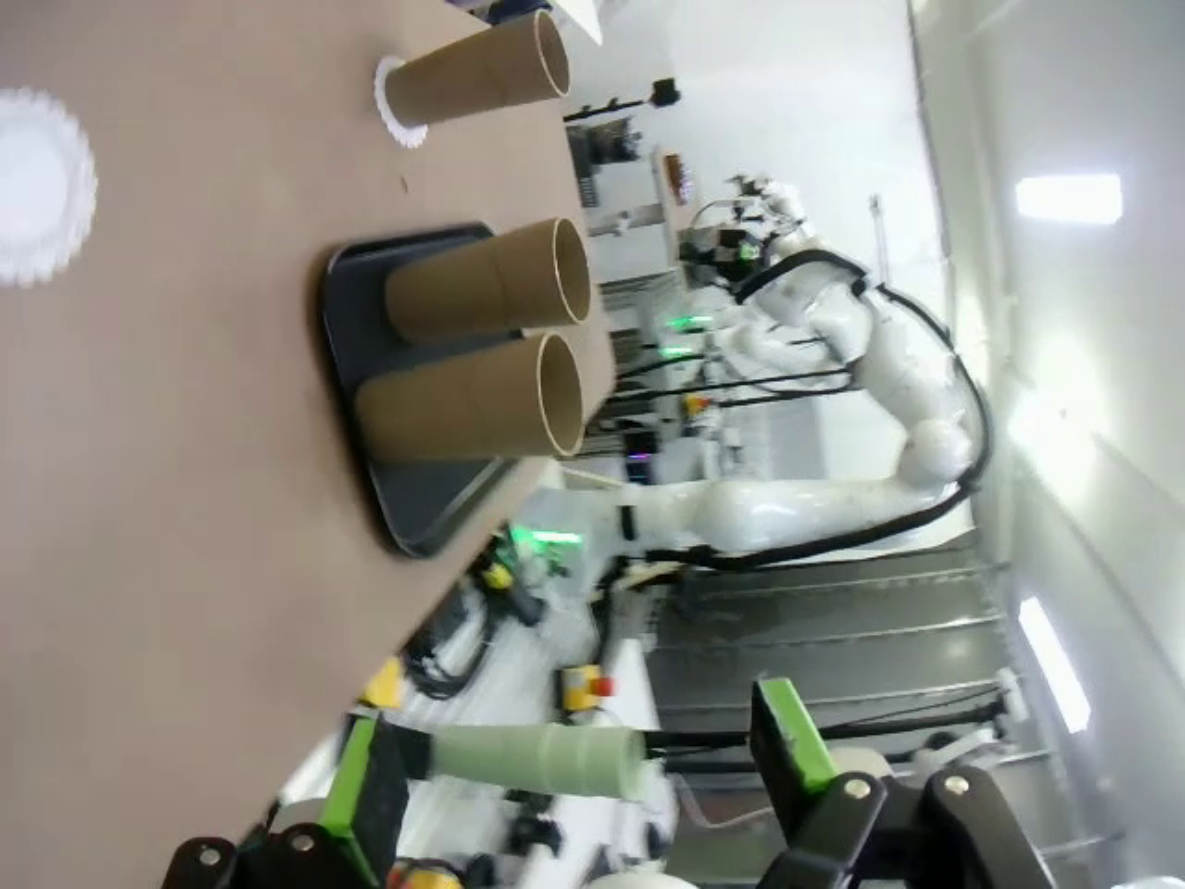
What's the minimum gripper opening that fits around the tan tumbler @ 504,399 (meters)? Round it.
About 0.07 meters, judging by the image.
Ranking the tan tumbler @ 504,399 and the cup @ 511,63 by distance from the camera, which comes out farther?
The cup lies farther out.
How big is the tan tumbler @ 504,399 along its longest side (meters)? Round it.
0.16 meters or so.
